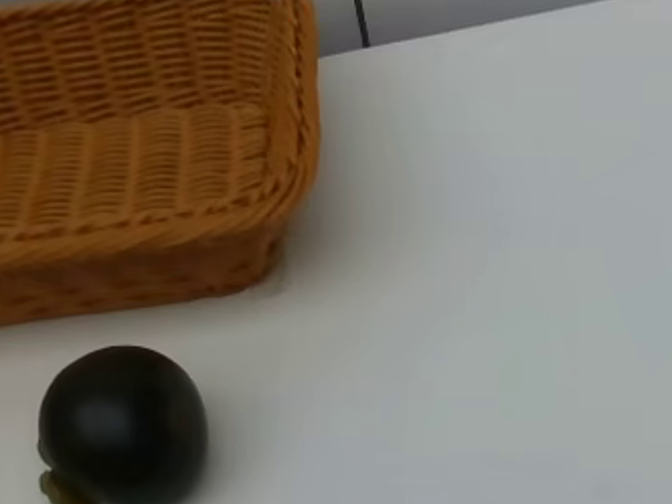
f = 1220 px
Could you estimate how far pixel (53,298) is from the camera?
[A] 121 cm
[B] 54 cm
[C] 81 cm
B

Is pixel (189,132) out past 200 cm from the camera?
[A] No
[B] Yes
A

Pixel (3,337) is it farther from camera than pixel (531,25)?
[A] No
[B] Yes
A

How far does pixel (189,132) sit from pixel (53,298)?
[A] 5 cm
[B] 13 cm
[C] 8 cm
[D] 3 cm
B

